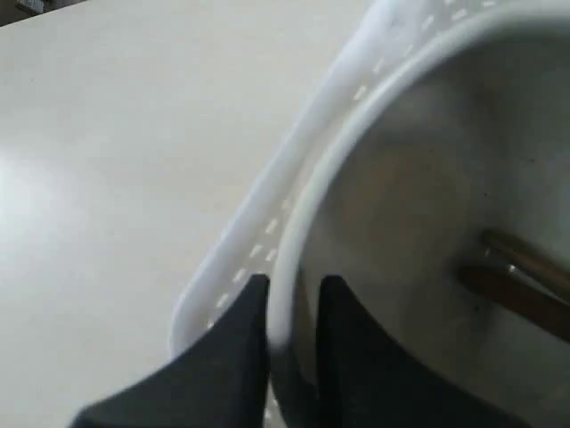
The camera is separated from point (66, 341) by 30.2 cm.
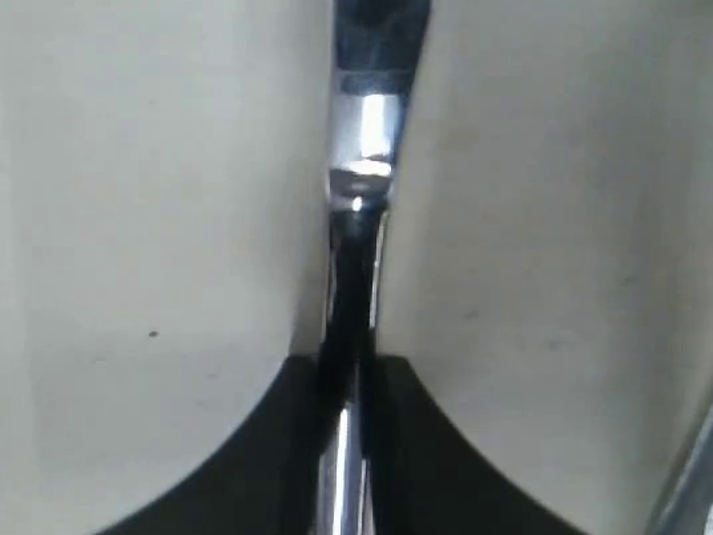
The camera is separated from the table at pixel (105, 214) by 11.4 cm.
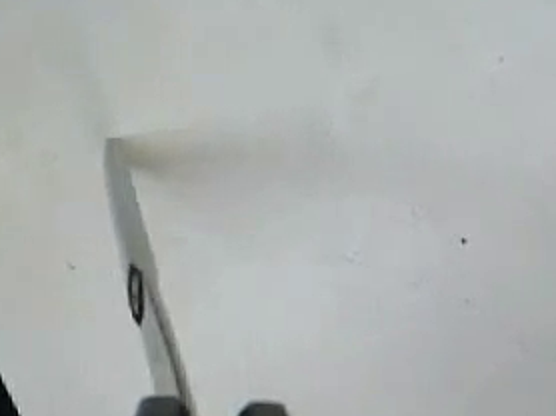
The camera is separated from the knife at pixel (147, 287) by 26.6 cm.
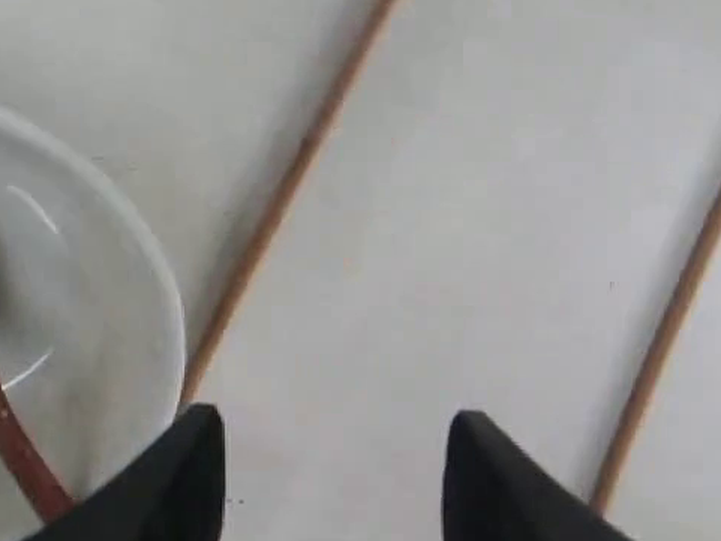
The camera is separated from the pale bowl at pixel (96, 246) by 20.6 cm.
